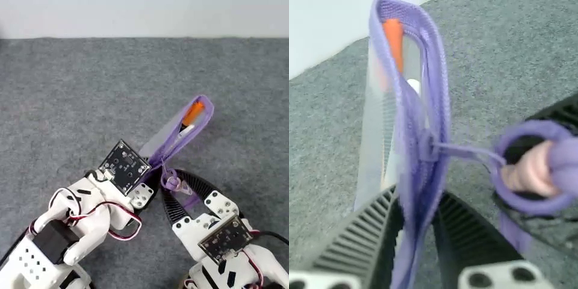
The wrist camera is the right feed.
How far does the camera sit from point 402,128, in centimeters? It's roughly 10.7 cm from the lens.
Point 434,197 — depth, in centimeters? About 11.6 cm from the camera.
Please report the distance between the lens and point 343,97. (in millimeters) It's 421 mm away.
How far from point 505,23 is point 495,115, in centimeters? Roughly 24.3 cm in a straight line.
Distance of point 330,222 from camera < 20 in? Yes
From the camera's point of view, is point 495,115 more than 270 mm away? Yes
